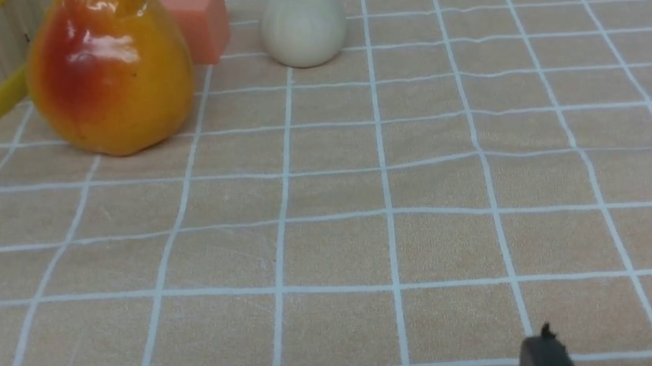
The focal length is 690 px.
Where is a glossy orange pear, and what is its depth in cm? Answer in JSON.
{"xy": [108, 59], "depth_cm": 32.0}
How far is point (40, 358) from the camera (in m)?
0.27
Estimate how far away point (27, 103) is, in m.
0.40
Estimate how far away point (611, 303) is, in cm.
27.7
